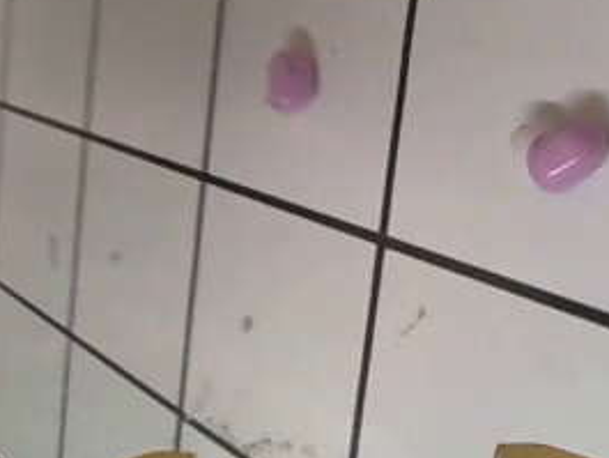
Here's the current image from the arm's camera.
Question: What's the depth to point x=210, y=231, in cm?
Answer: Estimated at 36.3 cm.

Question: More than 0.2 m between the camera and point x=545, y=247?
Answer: Yes.

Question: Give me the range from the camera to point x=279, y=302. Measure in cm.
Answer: Estimated at 33.2 cm.

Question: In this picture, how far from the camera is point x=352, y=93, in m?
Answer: Estimated at 0.297 m.

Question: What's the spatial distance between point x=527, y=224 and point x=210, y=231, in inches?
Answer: I'd say 5.9 in.

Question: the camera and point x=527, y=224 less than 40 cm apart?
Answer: Yes.

